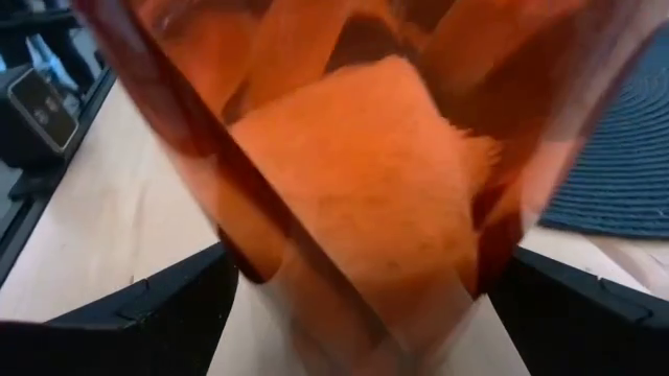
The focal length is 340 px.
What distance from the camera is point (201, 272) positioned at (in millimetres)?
79

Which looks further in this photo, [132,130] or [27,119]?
[132,130]

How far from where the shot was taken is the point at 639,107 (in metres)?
0.211

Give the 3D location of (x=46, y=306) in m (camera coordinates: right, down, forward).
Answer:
(-0.112, 0.046, 0.132)

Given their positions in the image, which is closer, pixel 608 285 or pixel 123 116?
pixel 608 285

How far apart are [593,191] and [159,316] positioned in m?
0.181

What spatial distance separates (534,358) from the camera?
0.269ft

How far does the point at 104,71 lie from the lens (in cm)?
33.9

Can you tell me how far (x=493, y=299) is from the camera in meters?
0.099

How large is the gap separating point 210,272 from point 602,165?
191 mm

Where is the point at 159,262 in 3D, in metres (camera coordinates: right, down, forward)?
(-0.074, 0.031, 0.145)

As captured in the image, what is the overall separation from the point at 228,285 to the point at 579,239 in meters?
0.139

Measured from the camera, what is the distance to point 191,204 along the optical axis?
17.3cm

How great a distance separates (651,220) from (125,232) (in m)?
0.234

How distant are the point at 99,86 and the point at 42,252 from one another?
0.218 metres

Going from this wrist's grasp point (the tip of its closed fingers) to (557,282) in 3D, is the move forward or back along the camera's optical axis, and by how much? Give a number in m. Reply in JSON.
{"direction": "back", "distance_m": 0.036}

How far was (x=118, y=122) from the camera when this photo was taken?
255mm

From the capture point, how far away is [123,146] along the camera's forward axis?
22.5cm

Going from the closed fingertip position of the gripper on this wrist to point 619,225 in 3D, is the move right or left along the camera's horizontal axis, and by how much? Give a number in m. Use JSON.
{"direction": "right", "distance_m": 0.110}

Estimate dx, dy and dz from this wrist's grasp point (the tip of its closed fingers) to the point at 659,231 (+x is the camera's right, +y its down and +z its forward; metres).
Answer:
(0.123, -0.002, 0.027)

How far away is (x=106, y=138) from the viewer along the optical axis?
0.237 meters

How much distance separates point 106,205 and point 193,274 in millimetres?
135

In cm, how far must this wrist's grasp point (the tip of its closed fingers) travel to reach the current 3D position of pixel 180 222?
10.0

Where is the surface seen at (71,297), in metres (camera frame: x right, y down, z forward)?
(-0.104, 0.043, 0.134)

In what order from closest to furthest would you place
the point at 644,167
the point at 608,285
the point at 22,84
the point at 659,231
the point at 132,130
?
the point at 608,285 → the point at 659,231 → the point at 644,167 → the point at 22,84 → the point at 132,130

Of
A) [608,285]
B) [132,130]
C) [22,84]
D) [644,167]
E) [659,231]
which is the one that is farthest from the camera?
[132,130]

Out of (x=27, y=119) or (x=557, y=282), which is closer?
(x=557, y=282)
